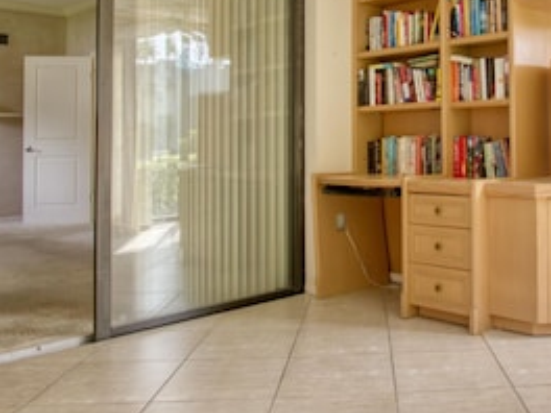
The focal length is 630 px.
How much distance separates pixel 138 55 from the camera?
3.71 meters

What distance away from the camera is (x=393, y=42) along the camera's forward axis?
413 centimetres

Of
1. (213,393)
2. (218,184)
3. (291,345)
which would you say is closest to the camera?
(213,393)

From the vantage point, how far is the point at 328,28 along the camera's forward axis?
426 cm

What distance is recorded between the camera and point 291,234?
4442 mm

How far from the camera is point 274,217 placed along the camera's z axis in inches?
171

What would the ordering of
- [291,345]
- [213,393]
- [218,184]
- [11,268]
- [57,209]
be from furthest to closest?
[57,209]
[11,268]
[218,184]
[291,345]
[213,393]

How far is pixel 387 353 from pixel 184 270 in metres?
1.38

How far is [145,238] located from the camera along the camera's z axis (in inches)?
151

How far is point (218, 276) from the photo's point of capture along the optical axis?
4.13 metres

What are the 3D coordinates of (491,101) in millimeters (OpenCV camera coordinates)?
(1267, -613, 3506)

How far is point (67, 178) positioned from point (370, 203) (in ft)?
15.9

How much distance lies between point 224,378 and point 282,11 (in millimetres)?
2410

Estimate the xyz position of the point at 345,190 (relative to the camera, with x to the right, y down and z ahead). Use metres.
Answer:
(0.48, -0.11, 4.30)

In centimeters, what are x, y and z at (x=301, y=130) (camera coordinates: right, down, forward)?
(19, -53, 438)

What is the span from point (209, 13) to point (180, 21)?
0.65 feet

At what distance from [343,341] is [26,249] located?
435 centimetres

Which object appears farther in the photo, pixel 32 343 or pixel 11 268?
pixel 11 268

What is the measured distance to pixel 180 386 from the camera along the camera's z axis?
298 centimetres

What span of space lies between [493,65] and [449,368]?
177cm

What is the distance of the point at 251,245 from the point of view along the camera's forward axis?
4.26 m

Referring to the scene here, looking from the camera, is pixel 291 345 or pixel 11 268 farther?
pixel 11 268

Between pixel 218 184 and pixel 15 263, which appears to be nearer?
pixel 218 184
